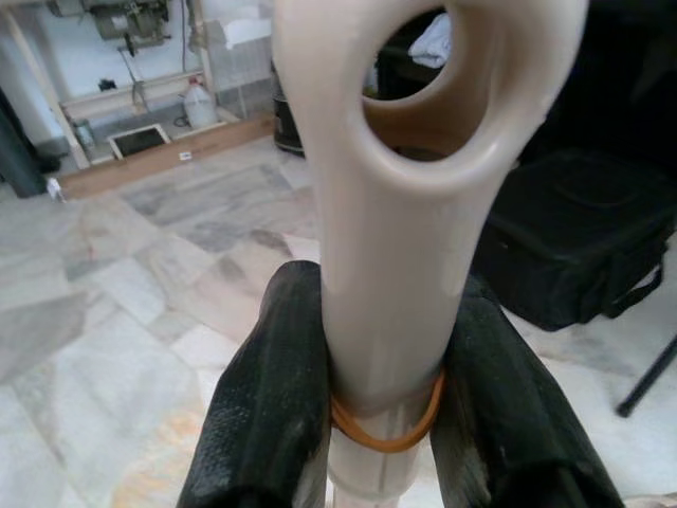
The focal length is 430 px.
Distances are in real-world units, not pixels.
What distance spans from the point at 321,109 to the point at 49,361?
1266 millimetres

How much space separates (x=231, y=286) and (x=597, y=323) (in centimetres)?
94.2

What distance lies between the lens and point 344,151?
0.07 m

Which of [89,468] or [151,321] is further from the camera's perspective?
[151,321]

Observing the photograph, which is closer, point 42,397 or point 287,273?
point 287,273

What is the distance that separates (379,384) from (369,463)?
28mm

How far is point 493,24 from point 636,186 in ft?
3.87

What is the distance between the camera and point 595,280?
3.014ft

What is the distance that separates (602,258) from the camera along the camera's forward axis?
2.897 ft

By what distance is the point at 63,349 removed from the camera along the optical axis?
108.5 centimetres

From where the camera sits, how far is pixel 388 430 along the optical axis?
7.5 centimetres

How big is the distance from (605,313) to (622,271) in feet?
0.39

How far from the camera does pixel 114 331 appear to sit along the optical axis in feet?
3.67

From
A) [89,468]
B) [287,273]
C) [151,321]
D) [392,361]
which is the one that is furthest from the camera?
[151,321]

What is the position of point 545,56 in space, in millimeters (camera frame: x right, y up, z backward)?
(30, 28, -62)

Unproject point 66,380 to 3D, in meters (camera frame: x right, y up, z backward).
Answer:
(-0.650, -0.303, -1.012)

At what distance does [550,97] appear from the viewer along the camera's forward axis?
6.9 centimetres

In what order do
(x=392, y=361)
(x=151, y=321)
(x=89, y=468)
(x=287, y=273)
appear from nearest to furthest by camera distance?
1. (x=392, y=361)
2. (x=287, y=273)
3. (x=89, y=468)
4. (x=151, y=321)

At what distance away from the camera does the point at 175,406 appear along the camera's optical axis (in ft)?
3.08

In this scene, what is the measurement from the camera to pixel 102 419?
929mm

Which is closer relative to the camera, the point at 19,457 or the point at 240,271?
the point at 19,457

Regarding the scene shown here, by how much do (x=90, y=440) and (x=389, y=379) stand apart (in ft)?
3.46

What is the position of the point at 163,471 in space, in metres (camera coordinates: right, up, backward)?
(-0.347, -0.429, -0.836)
